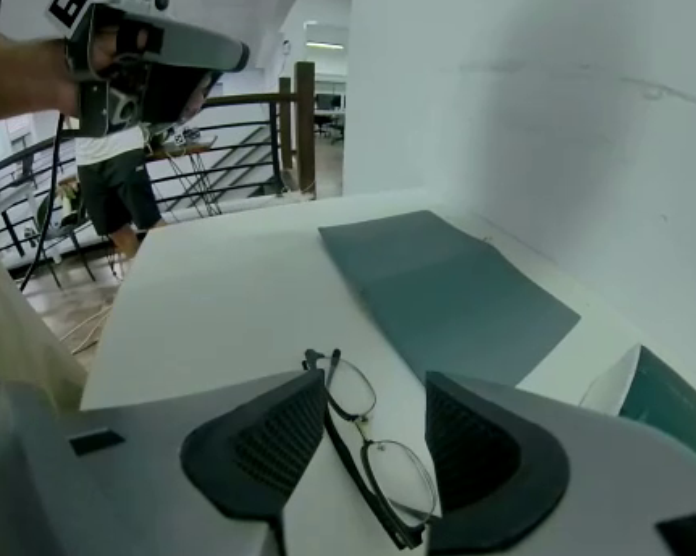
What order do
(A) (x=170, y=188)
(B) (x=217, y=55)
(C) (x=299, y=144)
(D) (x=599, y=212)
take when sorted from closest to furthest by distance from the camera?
(B) (x=217, y=55), (D) (x=599, y=212), (C) (x=299, y=144), (A) (x=170, y=188)

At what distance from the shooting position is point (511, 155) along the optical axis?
0.327 metres

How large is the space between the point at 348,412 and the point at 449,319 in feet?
0.434

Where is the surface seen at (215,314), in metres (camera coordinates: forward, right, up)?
(0.250, -0.143, -0.041)

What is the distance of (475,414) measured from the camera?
2.81 inches

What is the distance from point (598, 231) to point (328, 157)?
4719 mm

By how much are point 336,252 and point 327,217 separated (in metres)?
0.124

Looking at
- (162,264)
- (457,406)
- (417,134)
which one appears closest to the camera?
(457,406)

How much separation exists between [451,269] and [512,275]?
87 mm

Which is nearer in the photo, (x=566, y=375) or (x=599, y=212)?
(x=566, y=375)

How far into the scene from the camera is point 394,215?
41.0cm

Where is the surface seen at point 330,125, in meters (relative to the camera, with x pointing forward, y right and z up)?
(5.594, -0.536, 3.941)

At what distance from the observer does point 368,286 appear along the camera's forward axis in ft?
0.875

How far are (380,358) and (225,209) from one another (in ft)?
7.788

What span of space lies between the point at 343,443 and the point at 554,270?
36.6cm

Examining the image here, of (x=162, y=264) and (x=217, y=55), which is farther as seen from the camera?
(x=162, y=264)

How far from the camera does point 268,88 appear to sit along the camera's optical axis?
4301 mm

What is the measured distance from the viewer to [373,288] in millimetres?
265

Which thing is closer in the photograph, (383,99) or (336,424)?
(336,424)

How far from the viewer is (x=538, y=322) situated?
220mm

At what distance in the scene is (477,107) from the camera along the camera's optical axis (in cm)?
35.4

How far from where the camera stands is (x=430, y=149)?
1.675 ft

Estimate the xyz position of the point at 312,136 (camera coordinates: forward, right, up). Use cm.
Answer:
(201.0, -35.1, 128.8)
